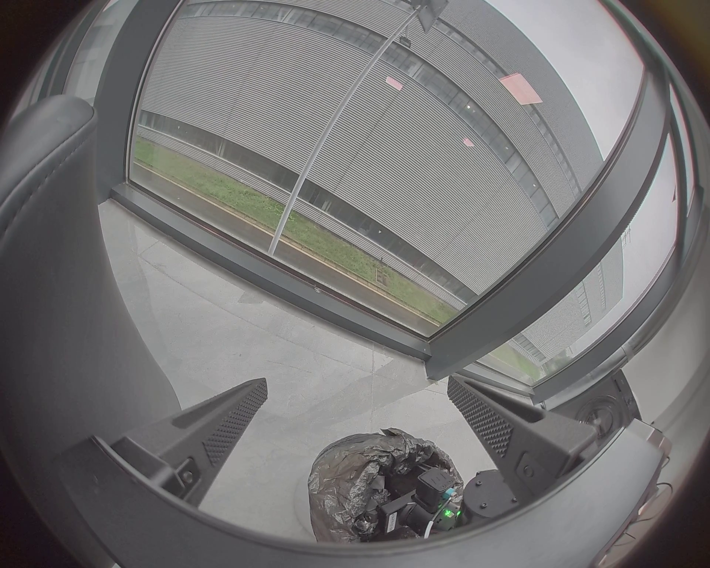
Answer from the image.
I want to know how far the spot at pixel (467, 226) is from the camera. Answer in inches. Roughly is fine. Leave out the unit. 19
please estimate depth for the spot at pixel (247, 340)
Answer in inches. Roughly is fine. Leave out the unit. 17
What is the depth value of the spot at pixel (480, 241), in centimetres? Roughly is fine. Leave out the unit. 51
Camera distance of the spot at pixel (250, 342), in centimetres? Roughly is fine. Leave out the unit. 43
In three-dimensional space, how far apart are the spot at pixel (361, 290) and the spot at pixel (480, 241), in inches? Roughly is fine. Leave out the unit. 16
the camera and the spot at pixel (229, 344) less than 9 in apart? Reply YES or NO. NO
